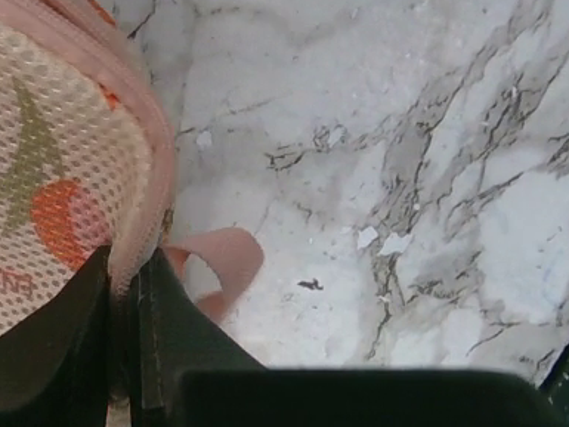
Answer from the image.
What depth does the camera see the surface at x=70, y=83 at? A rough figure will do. 12 centimeters
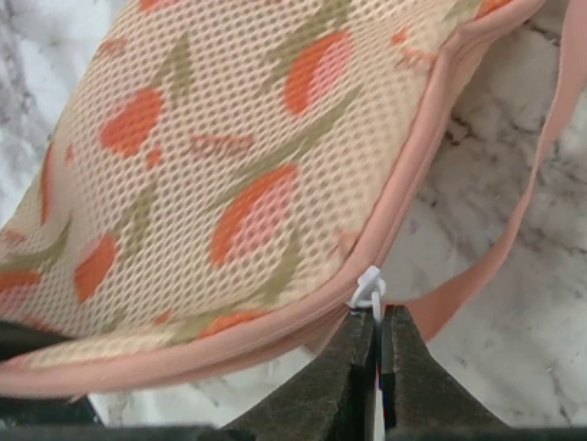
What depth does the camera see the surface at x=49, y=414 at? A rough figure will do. 35 centimeters
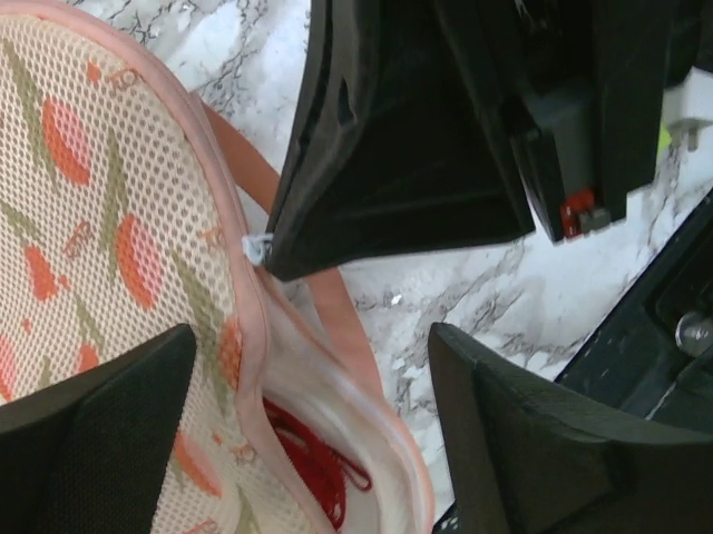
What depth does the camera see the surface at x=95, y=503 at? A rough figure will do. 8 centimeters
